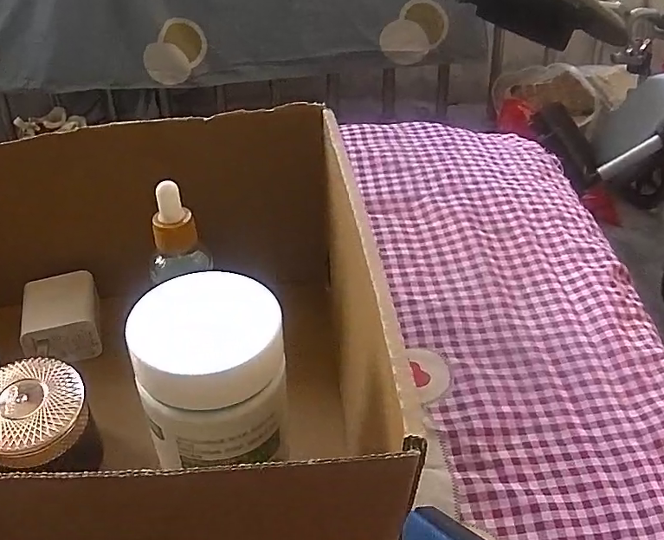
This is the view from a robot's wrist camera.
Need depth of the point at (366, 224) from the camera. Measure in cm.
23.1 cm
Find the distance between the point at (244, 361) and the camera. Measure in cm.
18.5 cm
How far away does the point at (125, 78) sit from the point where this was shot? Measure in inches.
57.3 in
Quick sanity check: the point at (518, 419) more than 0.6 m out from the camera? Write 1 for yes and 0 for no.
0
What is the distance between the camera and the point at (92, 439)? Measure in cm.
26.2 cm
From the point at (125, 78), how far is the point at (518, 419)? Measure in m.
1.397 m
